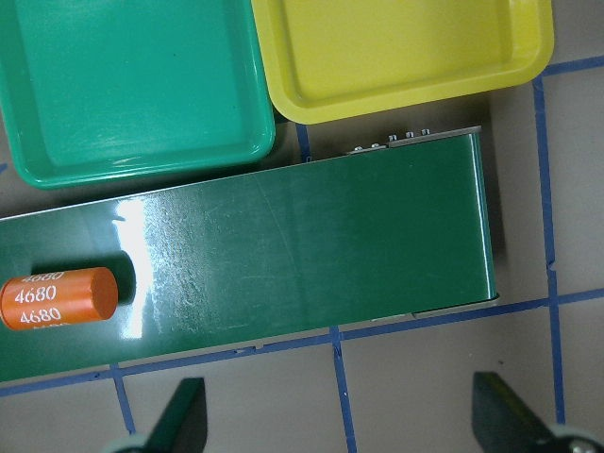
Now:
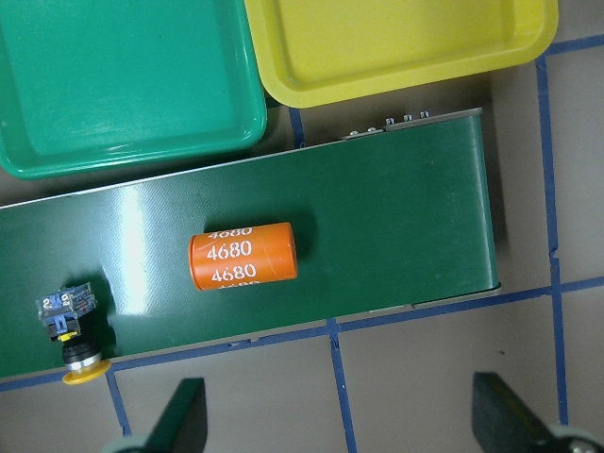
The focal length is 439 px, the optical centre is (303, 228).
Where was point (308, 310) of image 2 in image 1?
[312, 318]
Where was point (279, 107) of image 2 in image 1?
[287, 123]
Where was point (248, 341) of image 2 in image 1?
[253, 348]
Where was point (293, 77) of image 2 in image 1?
[300, 95]
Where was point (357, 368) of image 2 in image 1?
[359, 376]
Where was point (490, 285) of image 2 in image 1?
[488, 295]
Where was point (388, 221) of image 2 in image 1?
[390, 233]
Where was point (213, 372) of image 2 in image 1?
[219, 377]
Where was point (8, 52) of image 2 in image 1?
[29, 68]
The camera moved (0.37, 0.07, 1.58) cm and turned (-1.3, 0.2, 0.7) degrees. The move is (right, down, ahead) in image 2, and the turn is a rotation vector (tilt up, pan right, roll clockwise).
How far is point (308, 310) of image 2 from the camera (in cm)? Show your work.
Same point in image 1: (312, 318)
Lens distortion: small
Without the rotation = (312, 318) rotated by (1.3, -0.2, -0.7) degrees = (311, 308)
Disparity in x = 311 - 308 = 3 px, too small to triangulate
Depth ≈ 38.2 cm
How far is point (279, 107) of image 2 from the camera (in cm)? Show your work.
Same point in image 1: (287, 123)
Lens distortion: small
Without the rotation = (287, 123) rotated by (1.3, -0.2, -0.7) degrees = (284, 113)
Disparity in y = 113 - 107 = 6 px, too small to triangulate
Depth ≈ 41.6 cm
